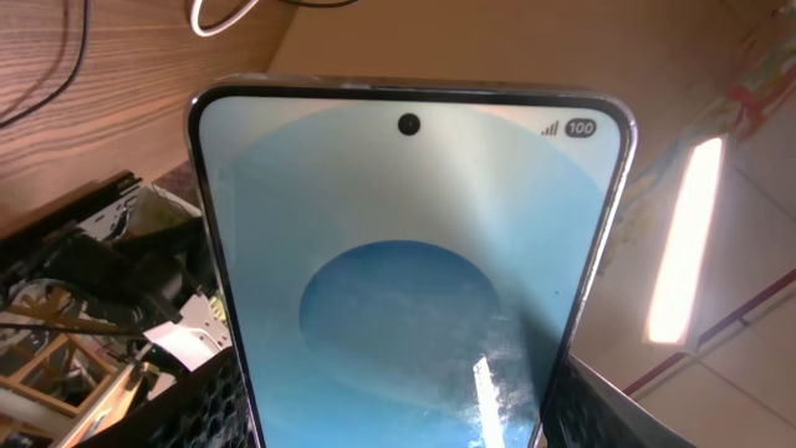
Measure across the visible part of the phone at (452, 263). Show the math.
Physical size ≈ 7.0 cm
Edges: (217, 263), (596, 263)
Apparent size = 596 - 217 = 379 px
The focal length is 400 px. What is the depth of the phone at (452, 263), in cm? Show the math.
Depth = focal length × physical size / apparent size = 400 × 7.0 / 379 = 7.4 cm
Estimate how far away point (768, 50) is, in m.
0.722
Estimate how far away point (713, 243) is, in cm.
173.5
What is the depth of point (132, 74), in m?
0.428
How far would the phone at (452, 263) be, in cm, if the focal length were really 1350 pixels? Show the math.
Depth = focal length × physical size / apparent size = 1350 × 7.0 / 379 = 24.9 cm
